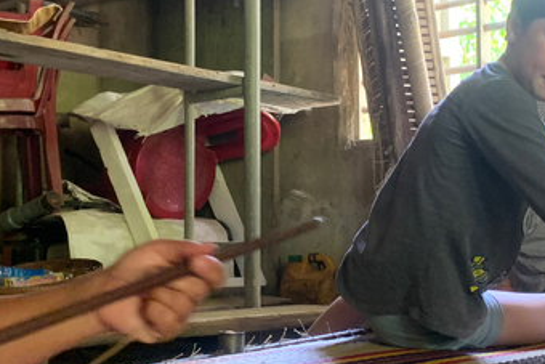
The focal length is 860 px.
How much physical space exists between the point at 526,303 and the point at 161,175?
96.0 inches

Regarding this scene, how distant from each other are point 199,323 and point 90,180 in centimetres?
202

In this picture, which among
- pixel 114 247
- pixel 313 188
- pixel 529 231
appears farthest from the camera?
pixel 313 188

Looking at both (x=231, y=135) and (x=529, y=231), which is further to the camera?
(x=231, y=135)

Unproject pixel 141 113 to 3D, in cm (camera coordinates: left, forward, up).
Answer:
(63, 418, 34)

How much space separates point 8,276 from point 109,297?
243cm

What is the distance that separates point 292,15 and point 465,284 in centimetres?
281

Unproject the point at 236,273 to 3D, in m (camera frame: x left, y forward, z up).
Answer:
(0.18, 4.30, -0.45)

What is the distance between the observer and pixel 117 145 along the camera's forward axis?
4.15m

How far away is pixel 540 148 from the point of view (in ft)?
6.56

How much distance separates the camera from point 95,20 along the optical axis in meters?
5.07

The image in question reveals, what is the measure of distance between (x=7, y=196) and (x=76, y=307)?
3.93m

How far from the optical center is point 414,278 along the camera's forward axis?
2.12 meters

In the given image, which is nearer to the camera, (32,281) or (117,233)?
(32,281)

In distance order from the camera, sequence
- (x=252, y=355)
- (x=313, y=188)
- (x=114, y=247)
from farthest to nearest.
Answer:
(x=313, y=188)
(x=114, y=247)
(x=252, y=355)

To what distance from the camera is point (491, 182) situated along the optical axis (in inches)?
85.9

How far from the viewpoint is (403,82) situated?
155 inches

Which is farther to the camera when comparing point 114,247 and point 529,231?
point 114,247

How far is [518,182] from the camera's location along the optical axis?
6.60 feet

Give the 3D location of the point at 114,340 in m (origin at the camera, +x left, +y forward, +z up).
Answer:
(0.62, 3.45, -0.62)

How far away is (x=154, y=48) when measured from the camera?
5.23 metres

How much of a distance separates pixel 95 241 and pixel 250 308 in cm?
76

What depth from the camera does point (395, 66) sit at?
398cm
